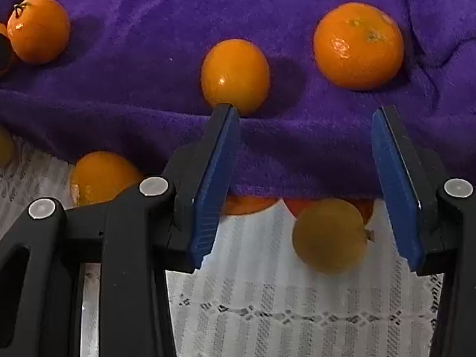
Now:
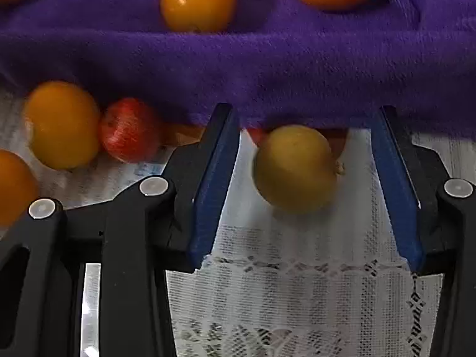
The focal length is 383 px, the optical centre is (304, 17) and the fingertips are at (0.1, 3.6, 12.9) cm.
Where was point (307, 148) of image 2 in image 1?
[343, 220]
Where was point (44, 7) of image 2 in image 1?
[77, 71]
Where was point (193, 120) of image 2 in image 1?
[234, 191]
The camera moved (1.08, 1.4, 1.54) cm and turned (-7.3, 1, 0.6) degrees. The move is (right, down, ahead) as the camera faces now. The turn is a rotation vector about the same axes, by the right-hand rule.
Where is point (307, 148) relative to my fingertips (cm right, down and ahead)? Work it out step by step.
In image 1: (343, 220)
Lens distortion: too large to triangulate
Depth ≈ 10.8 cm
Right of the camera = (x − centre x) × depth ÷ focal length = (307 − 304) × 10.8 ÷ 383 = 0.1 cm
Down from the camera = (y − centre y) × depth ÷ focal length = (148 − 17) × 10.8 ÷ 383 = 3.7 cm
Offset = (right, down, depth) − fingertips = (0.1, 3.7, 10.8) − (0.1, 3.6, 12.9) = (0.0, 0.1, -2.1) cm
Between the fingers? yes
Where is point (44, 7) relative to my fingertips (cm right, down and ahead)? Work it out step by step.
In image 1: (77, 71)
Lens distortion: too large to triangulate
Depth ≈ 18.5 cm
Right of the camera ≈ -15.1 cm
Down from the camera ≈ -0.6 cm
Offset = (right, down, depth) − fingertips = (-15.1, -0.6, 18.5) − (0.1, 3.6, 12.9) = (-15.2, -4.2, 5.6) cm
Between the fingers? no
